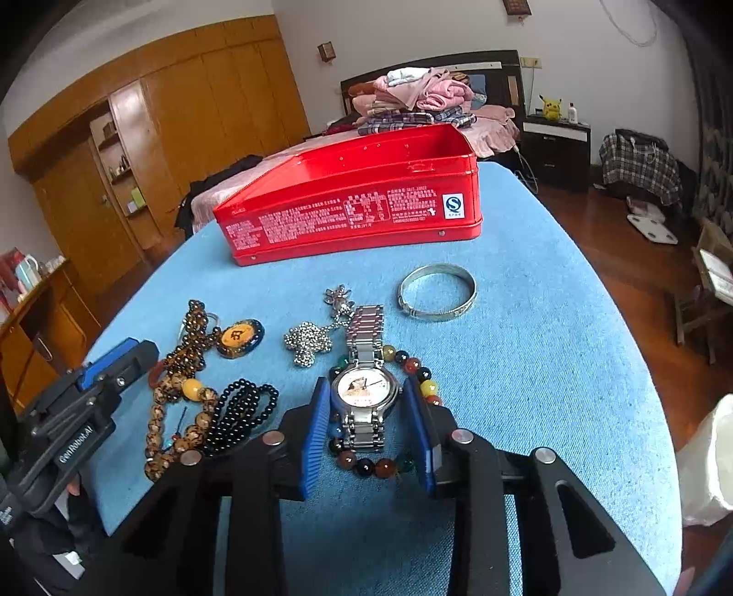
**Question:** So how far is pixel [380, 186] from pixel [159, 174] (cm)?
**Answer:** ~319.1 centimeters

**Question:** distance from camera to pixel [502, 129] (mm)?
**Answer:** Somewhere near 1380 millimeters.

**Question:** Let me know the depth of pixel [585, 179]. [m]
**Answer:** The camera is 1.238 meters from pixel [585, 179].

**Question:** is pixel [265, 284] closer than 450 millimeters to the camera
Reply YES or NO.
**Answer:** YES.

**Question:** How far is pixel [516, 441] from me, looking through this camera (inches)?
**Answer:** 3.6 inches, roughly.

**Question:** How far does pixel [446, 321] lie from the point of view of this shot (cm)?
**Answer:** Estimated at 14.9 centimeters.

